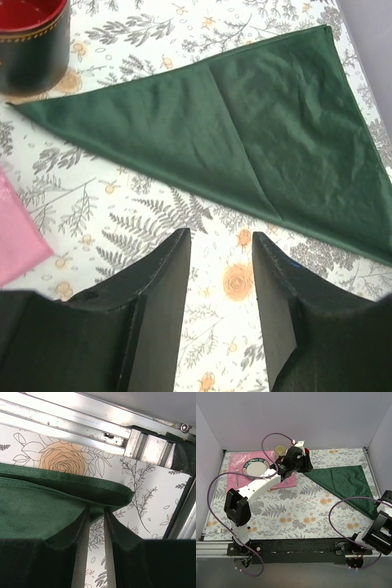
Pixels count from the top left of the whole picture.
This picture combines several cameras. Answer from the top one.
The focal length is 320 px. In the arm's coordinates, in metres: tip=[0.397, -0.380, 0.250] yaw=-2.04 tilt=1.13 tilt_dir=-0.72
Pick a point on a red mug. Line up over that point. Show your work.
Red mug: pixel (17, 41)
Where the gripper would land: (124, 250)
Error right in the image ≈ -0.108 m
Error up in the image ≈ 0.146 m
Image right, in the arm's axes = (cos(yaw), sin(yaw)) = (cos(-2.04), sin(-2.04)) = (-0.452, -0.892)
Image up, in the arm's axes = (-sin(yaw), cos(yaw)) = (0.892, -0.452)
Move = error right × image right + error up × image up = -0.108 × (-0.452, -0.892) + 0.146 × (0.892, -0.452) = (0.179, 0.030) m
New position = tip + move = (0.397, -0.380) + (0.179, 0.030) = (0.576, -0.350) m
Distance to move = √(0.179² + 0.030²) = 0.181 m
Already lined up (within 0.02 m)? 0.181 ≥ 0.02, so no
